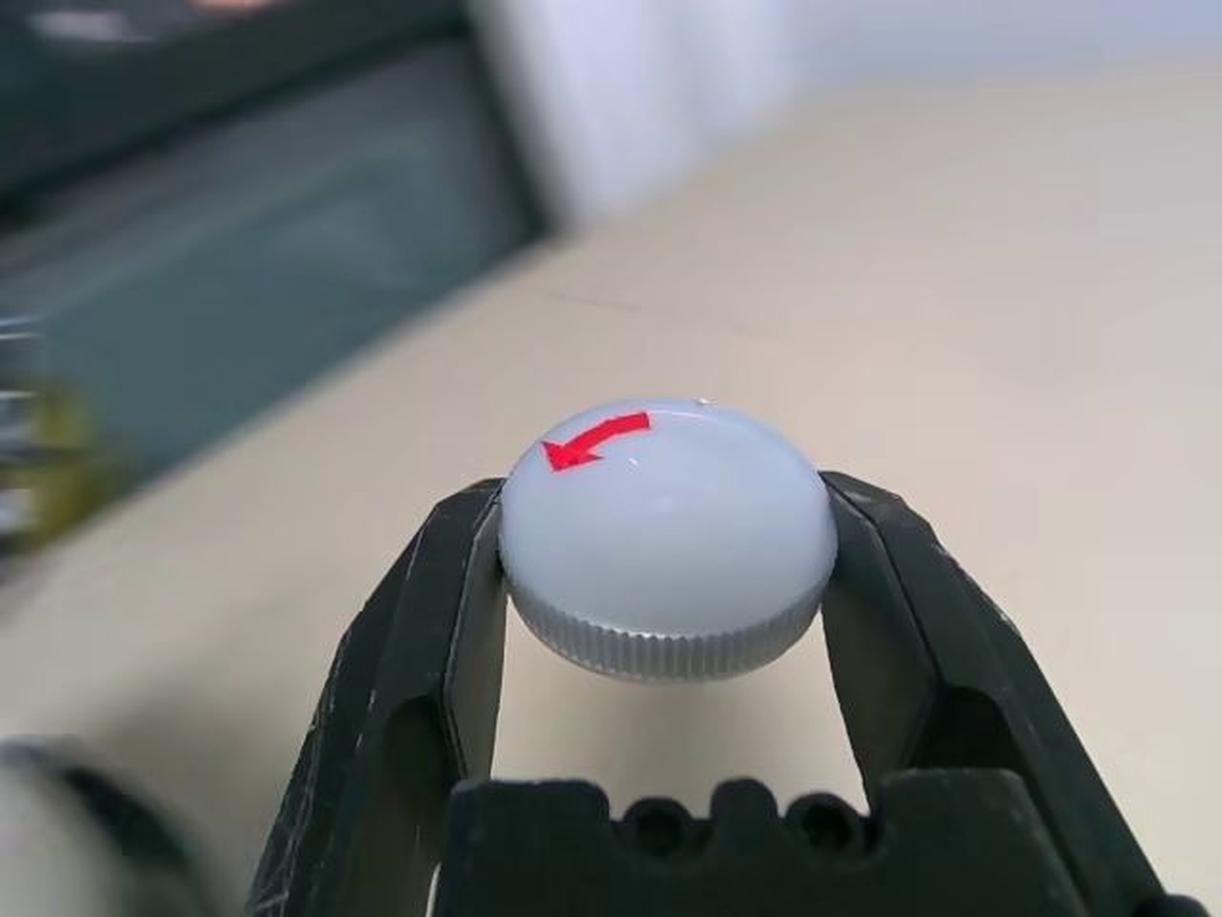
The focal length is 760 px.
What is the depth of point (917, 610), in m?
0.09
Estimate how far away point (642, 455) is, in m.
0.12
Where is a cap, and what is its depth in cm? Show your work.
Position in the image: (667, 539)
Edges: (499, 540), (837, 540)
Apparent size = 837 - 499 = 338 px
True size ≈ 4.9 cm
Distance from the camera = focal length * true size / apparent size = 760 * 4.9 / 338 = 11.0 cm
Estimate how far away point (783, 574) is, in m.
0.10
